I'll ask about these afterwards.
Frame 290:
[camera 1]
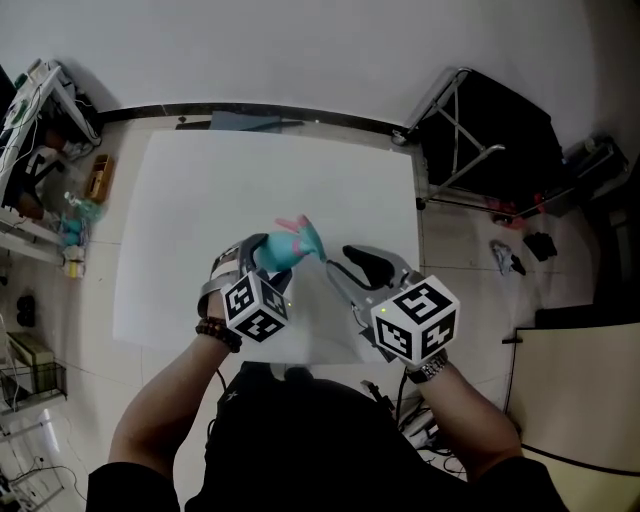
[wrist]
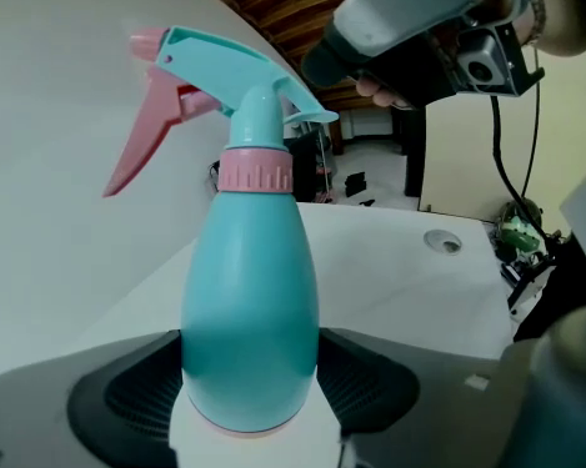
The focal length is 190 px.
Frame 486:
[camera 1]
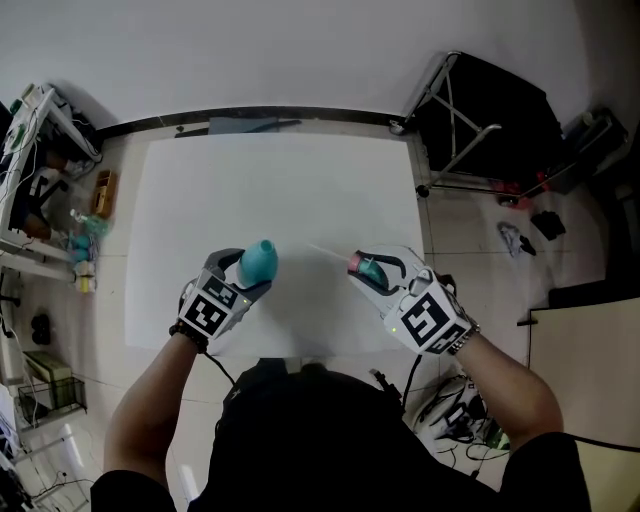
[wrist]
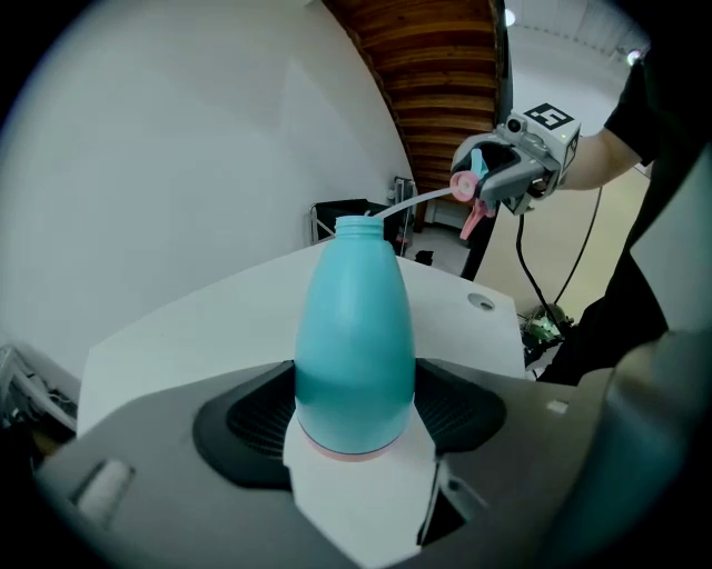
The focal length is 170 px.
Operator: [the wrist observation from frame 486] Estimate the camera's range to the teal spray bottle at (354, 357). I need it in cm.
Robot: About 6.6 cm
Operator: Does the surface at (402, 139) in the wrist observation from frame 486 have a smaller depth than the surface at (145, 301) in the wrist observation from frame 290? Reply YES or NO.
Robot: NO
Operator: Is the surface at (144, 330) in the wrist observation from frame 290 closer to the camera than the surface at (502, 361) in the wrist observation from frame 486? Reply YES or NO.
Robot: NO
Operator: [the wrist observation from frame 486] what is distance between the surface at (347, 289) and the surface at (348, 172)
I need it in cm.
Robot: About 172.3 cm
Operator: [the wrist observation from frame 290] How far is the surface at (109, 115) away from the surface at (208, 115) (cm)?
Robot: About 66.1 cm
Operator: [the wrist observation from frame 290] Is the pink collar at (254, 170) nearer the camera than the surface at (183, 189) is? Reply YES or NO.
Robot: YES
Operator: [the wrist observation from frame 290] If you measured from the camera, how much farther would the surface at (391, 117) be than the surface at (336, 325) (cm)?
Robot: About 324.2 cm
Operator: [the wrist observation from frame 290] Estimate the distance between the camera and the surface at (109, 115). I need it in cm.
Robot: About 56.2 cm
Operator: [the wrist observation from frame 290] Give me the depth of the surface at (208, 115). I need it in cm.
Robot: About 110.1 cm
